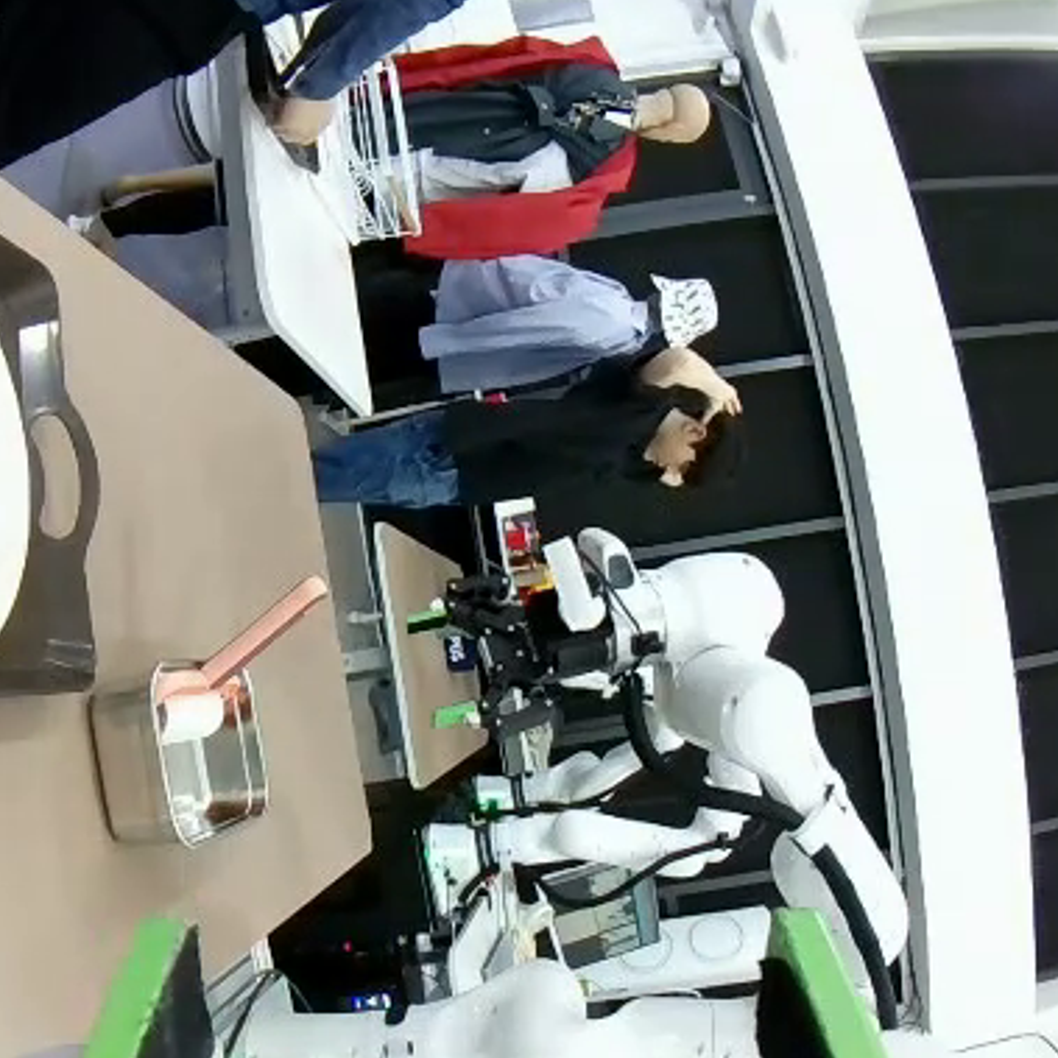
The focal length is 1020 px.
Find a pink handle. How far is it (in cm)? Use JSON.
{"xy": [311, 590], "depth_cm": 68.9}
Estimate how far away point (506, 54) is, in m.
2.142
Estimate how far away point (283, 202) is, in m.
1.394
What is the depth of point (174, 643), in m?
0.800
